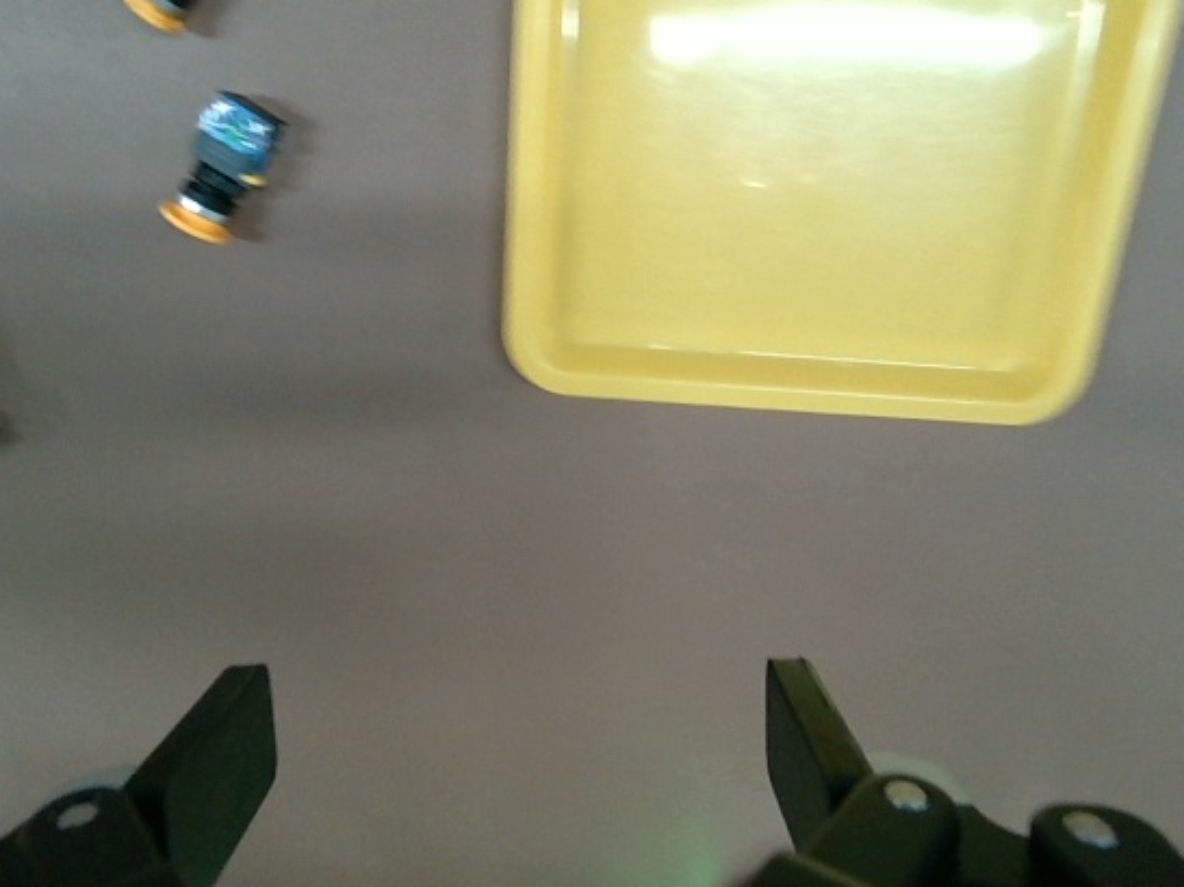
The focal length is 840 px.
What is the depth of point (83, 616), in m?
0.586
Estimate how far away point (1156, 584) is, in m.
0.538
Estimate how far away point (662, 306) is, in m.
0.503
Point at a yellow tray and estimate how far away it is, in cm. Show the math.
Pixel: (827, 148)
Edges: (513, 143), (1136, 177)
Span in the image = sqrt((1136 - 513)^2 + (177 - 143)^2) = 624 px
Actual span ≈ 33.2 cm
Distance from the camera = focal length * actual span / span in the image = 840 * 33.2 / 624 = 44.7 cm
